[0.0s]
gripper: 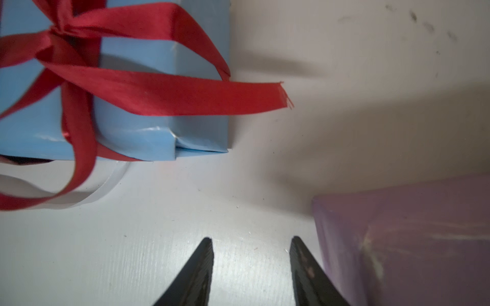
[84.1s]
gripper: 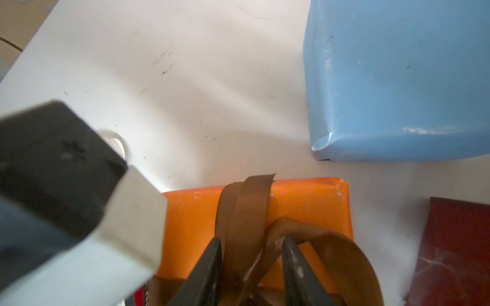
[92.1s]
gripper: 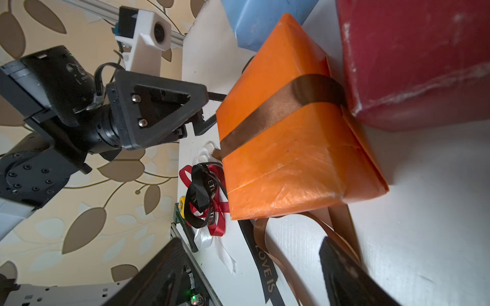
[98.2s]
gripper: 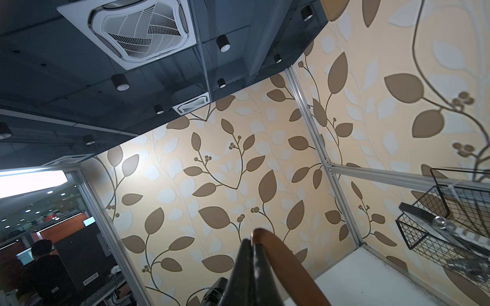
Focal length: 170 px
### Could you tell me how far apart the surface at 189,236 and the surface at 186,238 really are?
1.6 centimetres

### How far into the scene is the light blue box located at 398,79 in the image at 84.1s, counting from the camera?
11.3 centimetres

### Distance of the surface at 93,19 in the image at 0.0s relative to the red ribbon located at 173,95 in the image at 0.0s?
6.1 centimetres

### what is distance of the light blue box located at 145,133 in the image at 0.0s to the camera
8.8 centimetres

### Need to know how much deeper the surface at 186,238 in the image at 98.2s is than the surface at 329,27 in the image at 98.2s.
26.6 centimetres

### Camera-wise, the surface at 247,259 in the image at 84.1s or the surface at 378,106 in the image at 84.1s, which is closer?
the surface at 247,259 in the image at 84.1s

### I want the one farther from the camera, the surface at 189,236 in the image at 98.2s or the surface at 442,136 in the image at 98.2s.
the surface at 189,236 in the image at 98.2s

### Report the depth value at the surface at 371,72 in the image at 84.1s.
11.8 centimetres

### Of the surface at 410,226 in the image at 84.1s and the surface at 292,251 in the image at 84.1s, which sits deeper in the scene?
the surface at 410,226 in the image at 84.1s

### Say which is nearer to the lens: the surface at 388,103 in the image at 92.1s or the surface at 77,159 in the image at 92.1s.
the surface at 388,103 in the image at 92.1s

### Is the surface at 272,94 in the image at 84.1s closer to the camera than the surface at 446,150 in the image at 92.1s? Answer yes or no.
no

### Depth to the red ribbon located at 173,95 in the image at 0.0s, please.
8.3 centimetres

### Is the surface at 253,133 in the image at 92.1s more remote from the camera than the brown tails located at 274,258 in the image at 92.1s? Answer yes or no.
no

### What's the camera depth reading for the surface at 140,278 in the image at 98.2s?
81.5 centimetres

